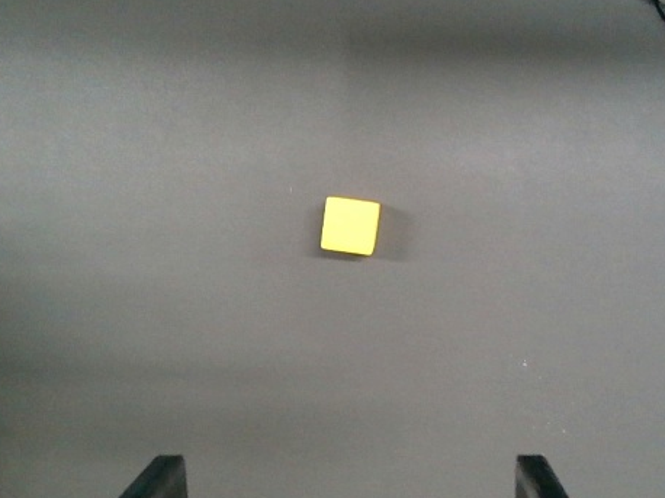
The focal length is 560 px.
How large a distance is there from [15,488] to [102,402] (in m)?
0.15

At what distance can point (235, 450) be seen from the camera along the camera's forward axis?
0.62 m

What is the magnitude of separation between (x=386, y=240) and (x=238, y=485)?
0.32 metres

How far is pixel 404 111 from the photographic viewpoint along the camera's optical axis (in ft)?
1.88

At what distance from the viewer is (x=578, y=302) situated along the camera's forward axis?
565 millimetres

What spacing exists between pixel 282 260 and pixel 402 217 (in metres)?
0.13

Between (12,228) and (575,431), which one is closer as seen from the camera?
(575,431)

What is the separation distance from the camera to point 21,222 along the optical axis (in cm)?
63.1

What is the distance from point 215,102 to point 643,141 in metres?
0.44

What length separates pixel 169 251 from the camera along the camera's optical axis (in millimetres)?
613

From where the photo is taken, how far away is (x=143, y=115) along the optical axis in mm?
607

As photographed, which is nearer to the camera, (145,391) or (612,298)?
(612,298)

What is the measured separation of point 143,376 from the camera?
2.053 feet

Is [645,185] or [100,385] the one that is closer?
[645,185]

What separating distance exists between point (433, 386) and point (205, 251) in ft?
0.93

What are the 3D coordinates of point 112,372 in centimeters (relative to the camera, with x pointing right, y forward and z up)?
(-24.1, 63.0, -13.6)

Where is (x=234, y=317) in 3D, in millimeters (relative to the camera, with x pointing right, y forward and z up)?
(-104, 609, -74)

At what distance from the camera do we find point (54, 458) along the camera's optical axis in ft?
2.11

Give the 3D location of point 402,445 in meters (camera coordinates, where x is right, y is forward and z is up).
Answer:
(0.077, 0.596, -0.213)

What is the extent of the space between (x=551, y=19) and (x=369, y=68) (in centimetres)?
18.7

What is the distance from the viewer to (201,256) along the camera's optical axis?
0.61m
